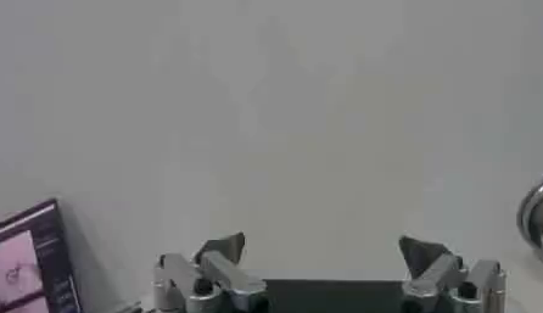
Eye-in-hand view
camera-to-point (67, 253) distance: 81.7 centimeters
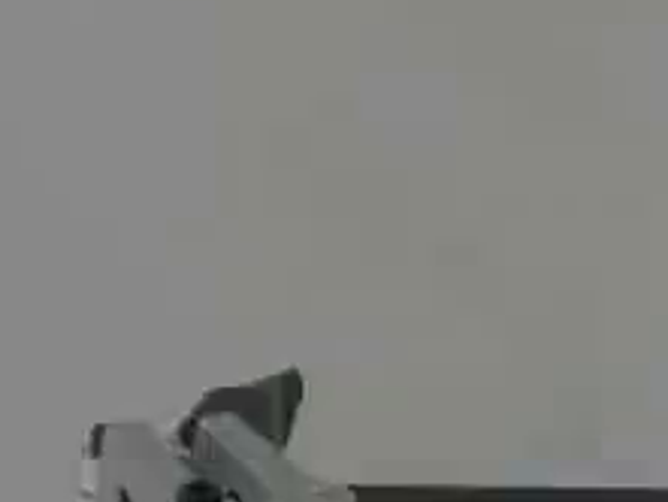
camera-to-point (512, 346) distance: 68.8 centimeters
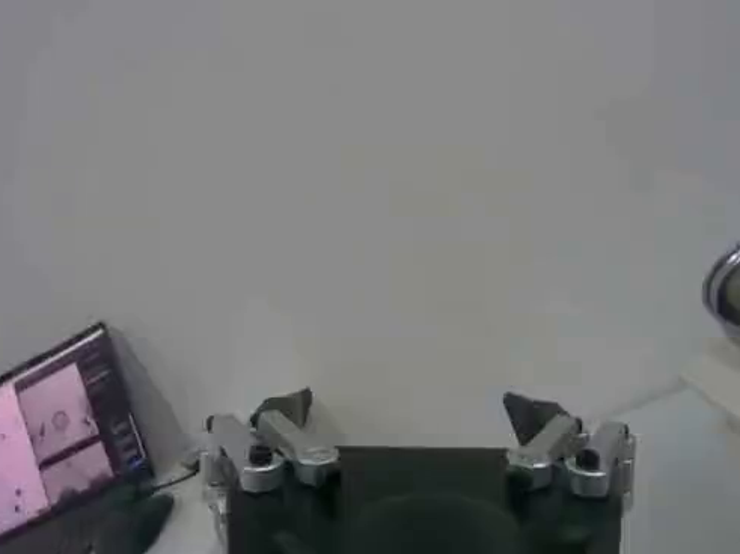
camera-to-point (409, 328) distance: 70.4 centimeters
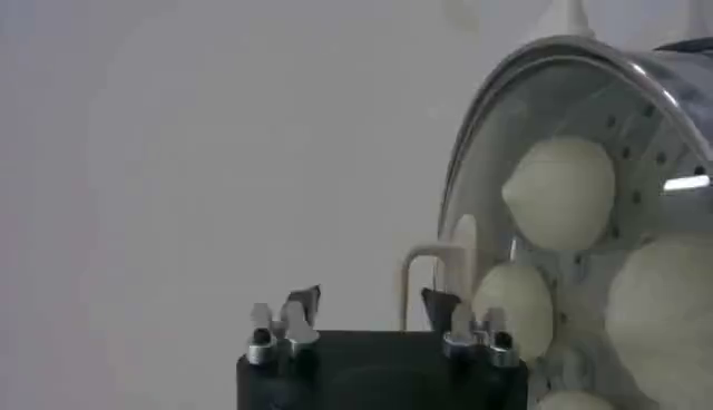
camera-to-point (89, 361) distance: 51.8 centimeters
